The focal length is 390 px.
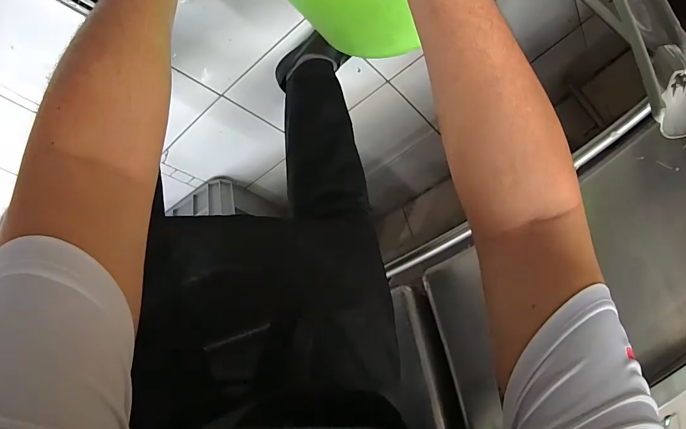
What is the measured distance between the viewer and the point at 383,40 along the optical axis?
45.7 centimetres

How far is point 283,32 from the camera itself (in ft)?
2.482

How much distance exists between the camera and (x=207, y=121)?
942 mm

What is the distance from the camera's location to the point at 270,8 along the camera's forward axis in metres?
0.705

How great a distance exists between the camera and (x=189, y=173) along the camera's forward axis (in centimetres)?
107.9

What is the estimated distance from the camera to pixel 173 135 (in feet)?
3.127

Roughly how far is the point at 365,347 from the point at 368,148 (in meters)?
0.840

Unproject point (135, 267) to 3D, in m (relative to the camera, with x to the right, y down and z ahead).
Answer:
(-0.114, 0.032, 0.197)

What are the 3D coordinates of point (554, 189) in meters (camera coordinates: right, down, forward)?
(0.146, -0.012, 0.240)

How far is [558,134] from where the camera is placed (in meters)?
0.244

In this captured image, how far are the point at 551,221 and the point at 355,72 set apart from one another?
770 mm

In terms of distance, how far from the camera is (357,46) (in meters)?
0.490

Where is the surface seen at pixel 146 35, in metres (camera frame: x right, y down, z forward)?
(-0.127, -0.118, 0.216)

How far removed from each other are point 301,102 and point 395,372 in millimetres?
503

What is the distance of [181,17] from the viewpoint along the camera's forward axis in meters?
0.703

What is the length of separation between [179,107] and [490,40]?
0.849 metres
